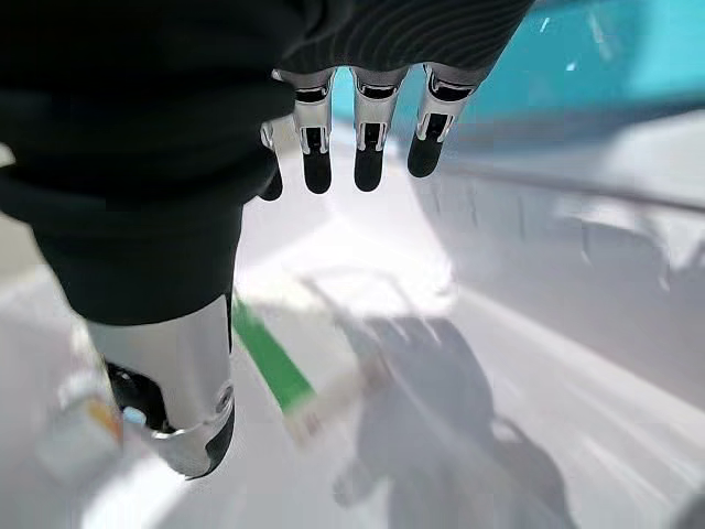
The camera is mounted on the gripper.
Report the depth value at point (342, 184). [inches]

16.7 in.

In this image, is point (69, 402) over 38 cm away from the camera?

No.

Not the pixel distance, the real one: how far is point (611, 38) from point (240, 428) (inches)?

10.4 in.

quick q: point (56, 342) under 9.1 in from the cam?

No.

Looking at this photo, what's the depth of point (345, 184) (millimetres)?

422 mm.

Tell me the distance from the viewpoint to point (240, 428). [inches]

8.5 in.

